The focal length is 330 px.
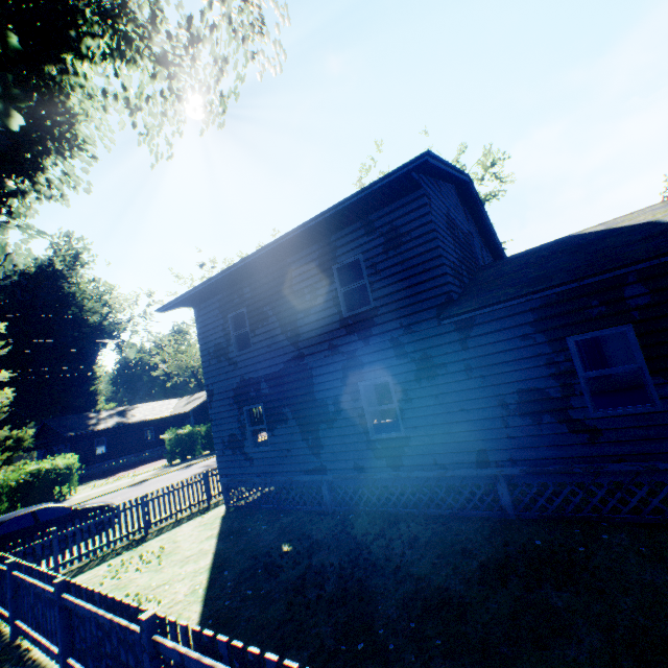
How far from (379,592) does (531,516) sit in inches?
147

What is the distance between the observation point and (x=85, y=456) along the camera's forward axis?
33.7 meters

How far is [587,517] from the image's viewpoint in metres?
6.58

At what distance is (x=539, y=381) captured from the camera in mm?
7000

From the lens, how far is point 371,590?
5.88 meters

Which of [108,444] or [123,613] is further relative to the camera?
[108,444]

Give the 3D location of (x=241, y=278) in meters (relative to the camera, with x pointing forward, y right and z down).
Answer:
(11.87, -3.28, -1.98)

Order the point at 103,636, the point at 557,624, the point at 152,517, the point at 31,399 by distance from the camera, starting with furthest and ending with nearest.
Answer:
the point at 31,399 → the point at 152,517 → the point at 103,636 → the point at 557,624

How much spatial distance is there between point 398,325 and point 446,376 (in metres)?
1.77

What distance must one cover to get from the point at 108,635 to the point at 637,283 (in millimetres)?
10127

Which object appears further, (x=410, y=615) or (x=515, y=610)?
(x=410, y=615)

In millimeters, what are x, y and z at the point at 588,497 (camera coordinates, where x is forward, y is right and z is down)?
(6602, 5023, 3229)

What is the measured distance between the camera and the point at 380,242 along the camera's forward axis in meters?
9.11

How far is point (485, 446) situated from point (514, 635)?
370 cm

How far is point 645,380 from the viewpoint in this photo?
20.0ft

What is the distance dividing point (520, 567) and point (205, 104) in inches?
555

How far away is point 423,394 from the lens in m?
8.40

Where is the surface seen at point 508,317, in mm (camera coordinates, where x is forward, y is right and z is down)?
(7332, 3838, -355)

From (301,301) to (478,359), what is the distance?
5558 millimetres

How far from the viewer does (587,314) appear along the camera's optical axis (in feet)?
21.5

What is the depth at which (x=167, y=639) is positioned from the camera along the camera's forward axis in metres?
3.70

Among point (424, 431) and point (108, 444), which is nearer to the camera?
point (424, 431)

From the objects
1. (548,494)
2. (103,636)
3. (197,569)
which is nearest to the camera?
(103,636)
